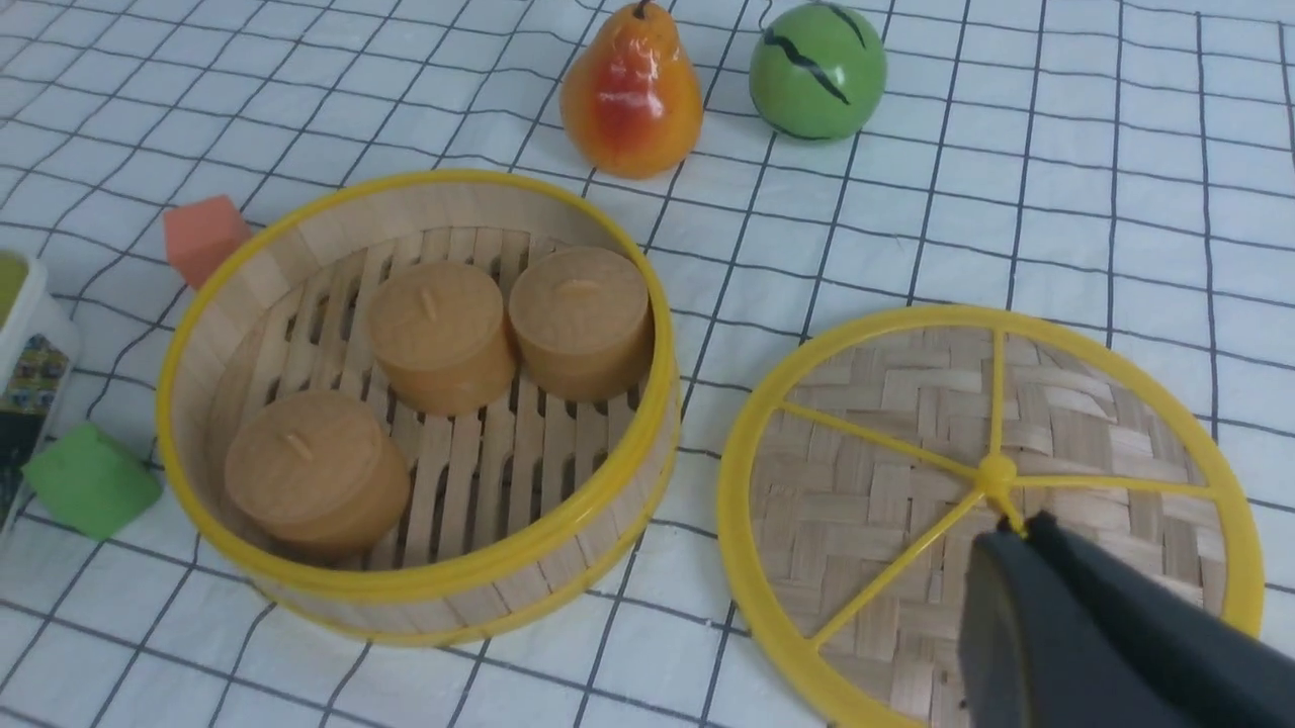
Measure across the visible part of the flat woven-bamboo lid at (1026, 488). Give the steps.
True span ≈ 22.0 cm
Opposite edges: (728, 579), (1207, 433)
Span in the image = √((1207 - 728)² + (579 - 433)²) = 501 px
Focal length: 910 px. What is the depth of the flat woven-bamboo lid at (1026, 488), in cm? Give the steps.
Distance from the camera = focal length · true span / span in the image = 910 · 22.0 / 501 = 40.0 cm
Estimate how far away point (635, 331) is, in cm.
40.0
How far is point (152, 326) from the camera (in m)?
0.519
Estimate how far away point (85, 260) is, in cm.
55.6
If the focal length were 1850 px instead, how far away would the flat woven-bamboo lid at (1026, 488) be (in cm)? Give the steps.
Distance from the camera = focal length · true span / span in the image = 1850 · 22.0 / 501 = 81.2 cm
